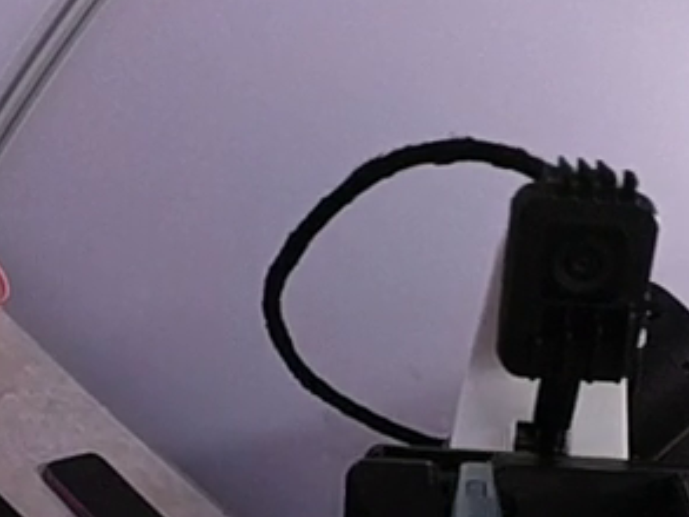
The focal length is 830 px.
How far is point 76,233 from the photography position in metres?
0.79

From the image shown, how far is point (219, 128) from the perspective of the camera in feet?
2.48

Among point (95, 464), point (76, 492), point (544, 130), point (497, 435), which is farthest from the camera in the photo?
point (544, 130)

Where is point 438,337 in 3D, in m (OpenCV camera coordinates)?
(0.081, 0.068, 0.714)

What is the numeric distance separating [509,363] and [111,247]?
636mm

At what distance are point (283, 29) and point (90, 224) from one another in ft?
0.85

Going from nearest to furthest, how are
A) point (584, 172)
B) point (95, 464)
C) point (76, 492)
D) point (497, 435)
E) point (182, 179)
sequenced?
point (584, 172) < point (497, 435) < point (76, 492) < point (95, 464) < point (182, 179)

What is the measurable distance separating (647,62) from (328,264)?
33.1 cm

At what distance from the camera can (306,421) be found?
2.428ft

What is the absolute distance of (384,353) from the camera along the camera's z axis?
725 millimetres

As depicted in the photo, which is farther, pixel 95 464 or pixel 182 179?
pixel 182 179

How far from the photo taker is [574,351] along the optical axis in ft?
0.65

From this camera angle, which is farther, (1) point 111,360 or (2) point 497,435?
(1) point 111,360

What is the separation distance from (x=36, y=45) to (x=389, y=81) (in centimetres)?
35.0

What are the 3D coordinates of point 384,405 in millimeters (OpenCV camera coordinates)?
(35, 129, 726)

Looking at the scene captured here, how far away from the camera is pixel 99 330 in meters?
0.78

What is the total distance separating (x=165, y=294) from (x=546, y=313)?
611 millimetres

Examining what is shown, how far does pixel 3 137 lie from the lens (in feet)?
2.61

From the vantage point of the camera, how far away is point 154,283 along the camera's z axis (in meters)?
0.77

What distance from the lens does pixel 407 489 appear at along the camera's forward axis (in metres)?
0.20

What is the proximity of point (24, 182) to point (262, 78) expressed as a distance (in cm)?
26.6

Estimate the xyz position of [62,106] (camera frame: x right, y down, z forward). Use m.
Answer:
(-0.281, -0.154, 0.792)

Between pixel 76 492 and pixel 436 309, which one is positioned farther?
pixel 436 309
